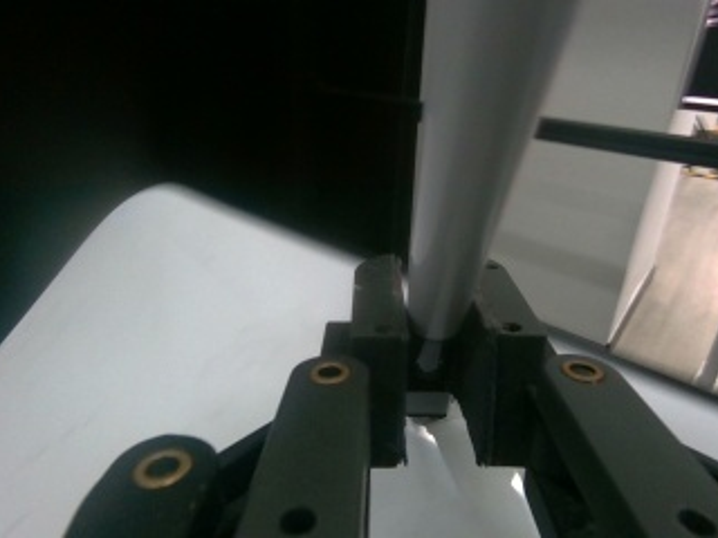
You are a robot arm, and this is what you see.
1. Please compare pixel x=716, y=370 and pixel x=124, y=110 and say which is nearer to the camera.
pixel x=124, y=110
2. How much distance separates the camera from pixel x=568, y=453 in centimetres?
6.0 centimeters
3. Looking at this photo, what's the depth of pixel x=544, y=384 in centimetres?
6.9 centimeters
